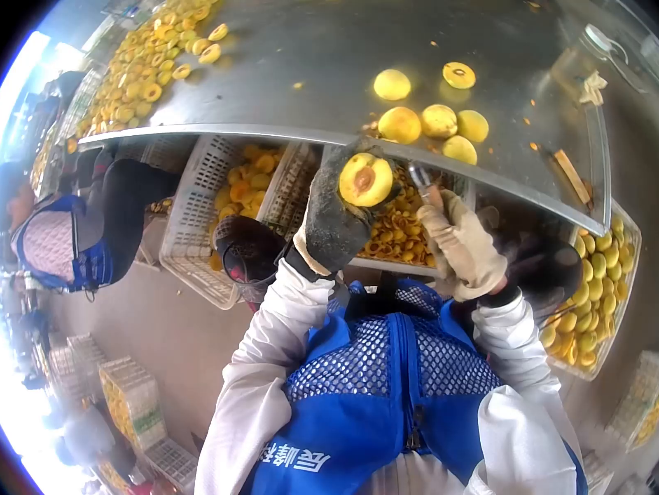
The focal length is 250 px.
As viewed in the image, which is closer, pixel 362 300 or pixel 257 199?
pixel 362 300

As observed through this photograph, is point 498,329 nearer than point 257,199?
Yes

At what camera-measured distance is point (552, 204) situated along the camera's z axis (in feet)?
0.952

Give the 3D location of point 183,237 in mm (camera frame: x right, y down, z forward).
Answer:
(-509, -39, 771)

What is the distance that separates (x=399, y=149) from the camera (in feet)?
1.167

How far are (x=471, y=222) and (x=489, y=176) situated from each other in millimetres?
139

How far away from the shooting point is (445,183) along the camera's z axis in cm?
74.2

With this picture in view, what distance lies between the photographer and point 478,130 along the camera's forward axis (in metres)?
0.353

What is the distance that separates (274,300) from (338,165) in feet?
0.587

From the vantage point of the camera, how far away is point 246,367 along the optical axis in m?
0.276

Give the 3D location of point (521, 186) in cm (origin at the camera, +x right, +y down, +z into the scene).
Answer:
(29.8, -9.9, 30.5)

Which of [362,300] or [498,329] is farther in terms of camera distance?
[362,300]

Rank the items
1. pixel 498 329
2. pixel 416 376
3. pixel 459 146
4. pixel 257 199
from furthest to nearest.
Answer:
1. pixel 257 199
2. pixel 459 146
3. pixel 498 329
4. pixel 416 376

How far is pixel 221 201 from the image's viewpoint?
906mm

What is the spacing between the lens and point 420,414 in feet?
0.537

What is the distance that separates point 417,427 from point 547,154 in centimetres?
52.3

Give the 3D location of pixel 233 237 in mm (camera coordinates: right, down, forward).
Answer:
(-188, -20, 469)

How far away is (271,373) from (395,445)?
0.180 m

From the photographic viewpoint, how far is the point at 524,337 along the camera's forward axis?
22.8 centimetres

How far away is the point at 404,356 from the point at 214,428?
206mm

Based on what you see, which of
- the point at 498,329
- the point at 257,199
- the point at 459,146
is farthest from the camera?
the point at 257,199

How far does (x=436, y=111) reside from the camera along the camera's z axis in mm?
363

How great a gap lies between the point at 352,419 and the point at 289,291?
0.169 metres
